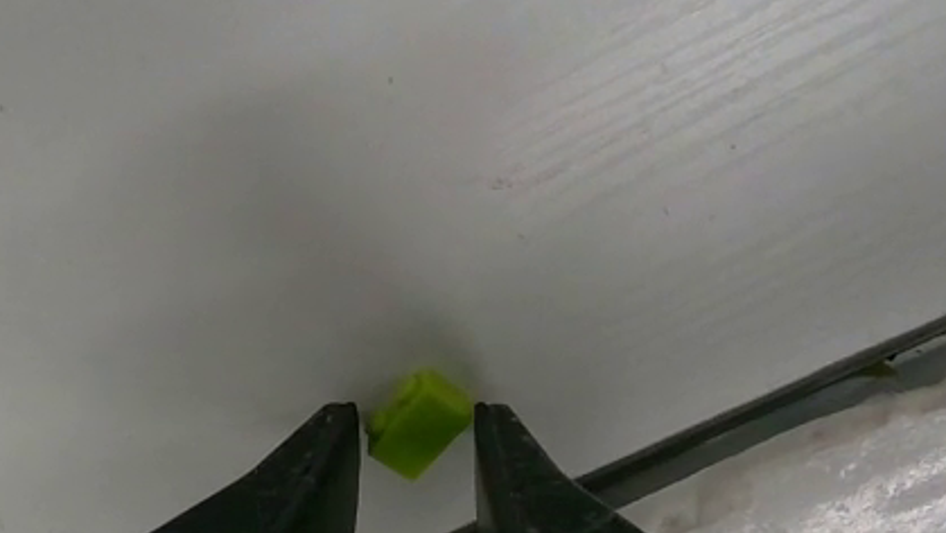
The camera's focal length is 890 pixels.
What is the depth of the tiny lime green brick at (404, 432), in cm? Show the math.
Physical size: about 1.9 cm
Edge pixels: (377, 460), (455, 382)
Size in the image = sqrt((455 - 377)^2 + (460 - 382)^2) = 110 px
Depth = focal length * physical size / size in the image = 890 * 1.9 / 110 = 15.4 cm
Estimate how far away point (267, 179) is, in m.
0.131
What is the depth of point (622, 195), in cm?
13.6
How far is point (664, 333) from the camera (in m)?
0.146
